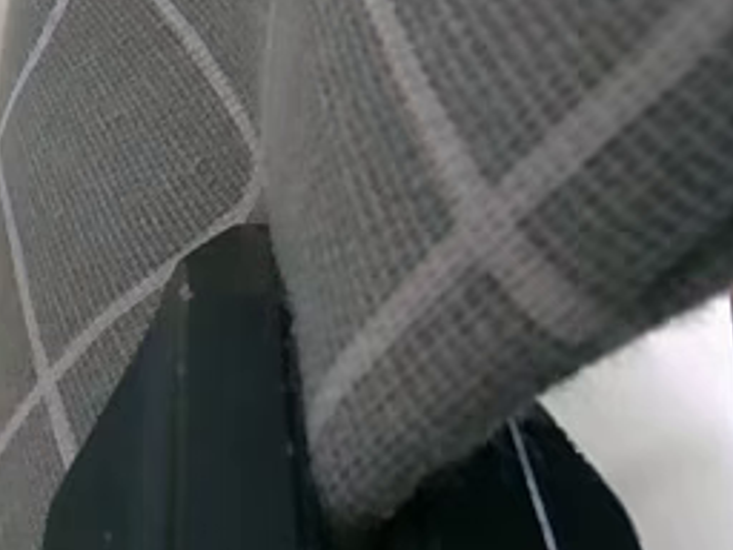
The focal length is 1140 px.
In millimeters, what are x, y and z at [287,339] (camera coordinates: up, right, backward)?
(-4, -5, -69)

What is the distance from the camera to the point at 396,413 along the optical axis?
63 millimetres

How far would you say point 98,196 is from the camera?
11.6 centimetres

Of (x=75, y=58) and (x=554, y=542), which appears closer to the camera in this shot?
(x=554, y=542)

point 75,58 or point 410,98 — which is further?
point 75,58

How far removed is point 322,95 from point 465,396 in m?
0.022

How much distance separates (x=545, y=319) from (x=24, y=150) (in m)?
0.090

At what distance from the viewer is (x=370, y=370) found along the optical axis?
0.064m

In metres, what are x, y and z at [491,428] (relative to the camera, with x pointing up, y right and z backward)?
(-0.008, 0.007, -0.064)

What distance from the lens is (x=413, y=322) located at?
6.3cm

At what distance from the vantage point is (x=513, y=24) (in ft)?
0.202

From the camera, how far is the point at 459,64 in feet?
0.208

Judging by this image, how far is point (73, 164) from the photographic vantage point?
0.397ft

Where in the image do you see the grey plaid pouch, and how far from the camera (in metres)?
(442, 12), 0.065 metres

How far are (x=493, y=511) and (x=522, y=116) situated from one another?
2.1 centimetres

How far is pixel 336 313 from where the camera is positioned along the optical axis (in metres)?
0.067
